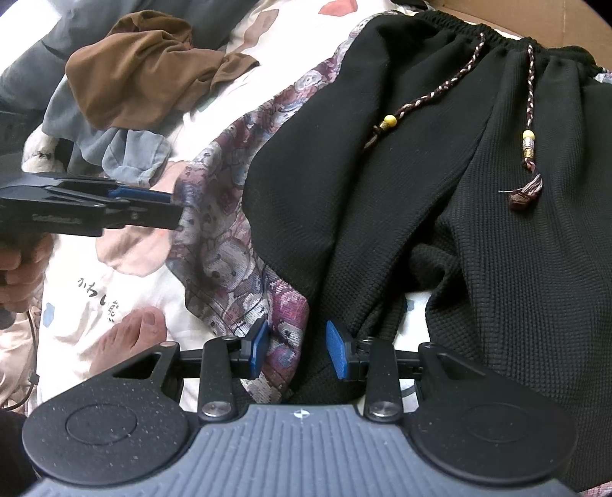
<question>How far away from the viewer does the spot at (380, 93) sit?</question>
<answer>22 centimeters</answer>
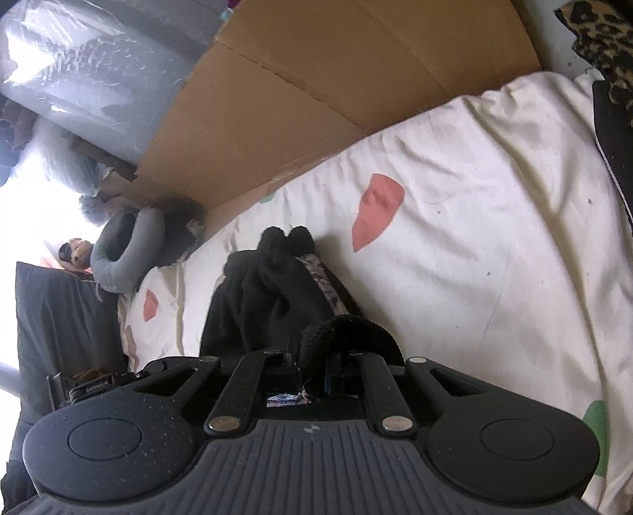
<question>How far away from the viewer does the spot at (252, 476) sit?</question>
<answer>4 centimeters</answer>
